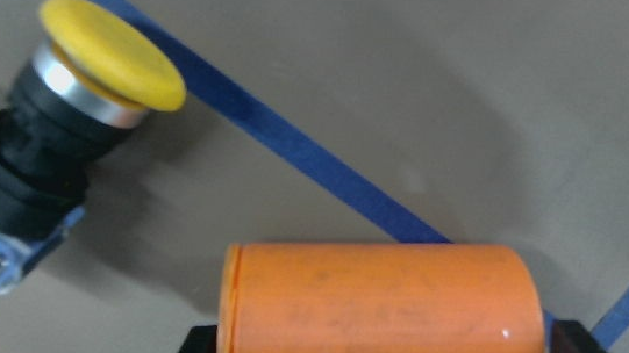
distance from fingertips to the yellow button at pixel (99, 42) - 11 centimetres
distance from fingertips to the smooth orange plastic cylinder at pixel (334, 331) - 3 centimetres
